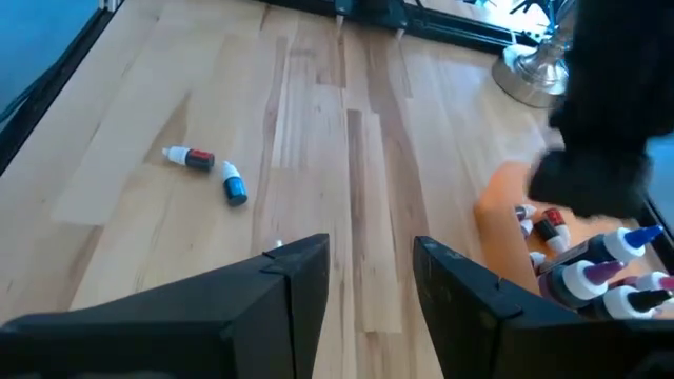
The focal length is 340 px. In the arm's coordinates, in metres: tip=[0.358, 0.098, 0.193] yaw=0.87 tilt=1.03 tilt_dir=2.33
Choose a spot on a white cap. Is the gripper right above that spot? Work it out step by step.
White cap: at (583, 288)
Spot straight below the gripper: (309, 371)
Offset right in the image ≈ 0.199 m
Offset up in the image ≈ 0.048 m
Image right, in the arm's axes = (cos(yaw), sin(yaw)) = (cos(0.87), sin(0.87)) = (0.645, 0.764)
Image up, in the arm's axes = (-sin(yaw), cos(yaw)) = (-0.764, 0.645)
Move = offset right · image right + offset up · image up = 0.199 · (0.645, 0.764) + 0.048 · (-0.764, 0.645) = (0.092, 0.183) m
Target = tip + move = (0.358, 0.098) + (0.092, 0.183) = (0.450, 0.281) m
Distance to move = √(0.092² + 0.183²) = 0.205 m
Lined up (within 0.02 m)? 0.205 ≥ 0.02, so no
